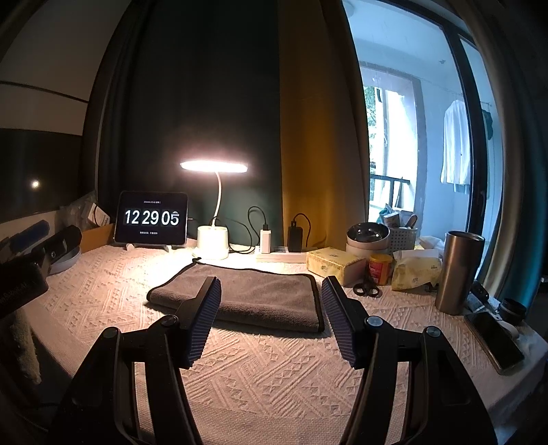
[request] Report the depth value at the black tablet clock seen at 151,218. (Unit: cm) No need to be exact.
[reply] 60 cm.
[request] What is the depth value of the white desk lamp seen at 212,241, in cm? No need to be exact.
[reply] 60 cm.
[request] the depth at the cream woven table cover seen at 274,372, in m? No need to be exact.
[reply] 0.20 m.
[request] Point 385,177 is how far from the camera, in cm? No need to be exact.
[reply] 220 cm.
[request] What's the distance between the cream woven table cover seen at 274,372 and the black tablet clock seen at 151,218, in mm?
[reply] 583 mm.
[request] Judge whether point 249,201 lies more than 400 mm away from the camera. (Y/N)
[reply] Y.
